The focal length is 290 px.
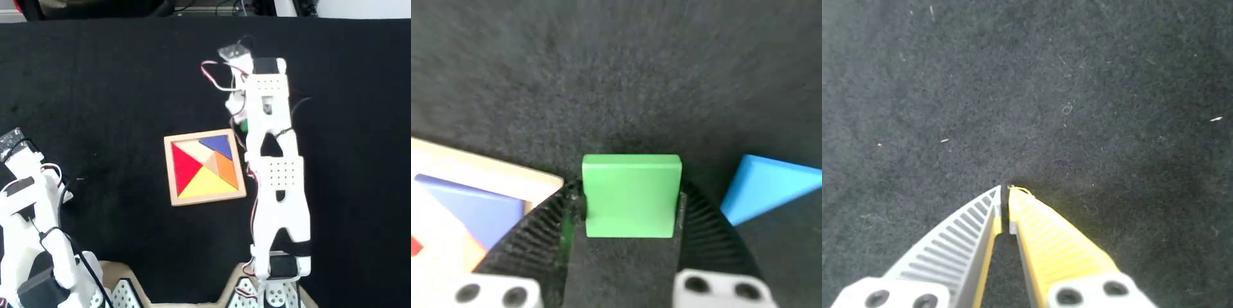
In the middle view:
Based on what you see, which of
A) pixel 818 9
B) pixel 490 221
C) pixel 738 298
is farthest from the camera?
pixel 490 221

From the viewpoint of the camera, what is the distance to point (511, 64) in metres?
0.11

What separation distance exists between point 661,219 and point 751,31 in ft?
0.26

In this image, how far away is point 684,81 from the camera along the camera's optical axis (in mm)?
111

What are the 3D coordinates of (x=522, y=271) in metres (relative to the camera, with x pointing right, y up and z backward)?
(-0.025, -0.034, -0.081)

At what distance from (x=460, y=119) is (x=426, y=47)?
29 millimetres

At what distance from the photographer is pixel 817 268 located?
153 millimetres

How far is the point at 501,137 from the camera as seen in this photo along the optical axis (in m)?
0.12

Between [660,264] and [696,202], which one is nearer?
[696,202]

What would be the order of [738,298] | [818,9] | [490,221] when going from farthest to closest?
[490,221], [818,9], [738,298]

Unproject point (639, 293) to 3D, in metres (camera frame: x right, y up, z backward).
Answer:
(0.015, -0.080, -0.161)

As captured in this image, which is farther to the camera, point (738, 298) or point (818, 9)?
point (818, 9)

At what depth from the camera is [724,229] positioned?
0.10 meters

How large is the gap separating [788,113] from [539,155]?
0.10 meters

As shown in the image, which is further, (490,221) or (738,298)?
(490,221)

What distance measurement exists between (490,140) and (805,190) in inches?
5.25

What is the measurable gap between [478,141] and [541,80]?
0.04 metres

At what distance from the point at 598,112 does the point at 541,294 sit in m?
0.07

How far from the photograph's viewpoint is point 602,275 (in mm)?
155

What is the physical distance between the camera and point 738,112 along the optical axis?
0.383 ft

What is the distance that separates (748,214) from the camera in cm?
12.7

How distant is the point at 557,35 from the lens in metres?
0.10

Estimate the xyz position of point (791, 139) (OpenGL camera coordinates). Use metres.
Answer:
(0.074, 0.004, -0.122)
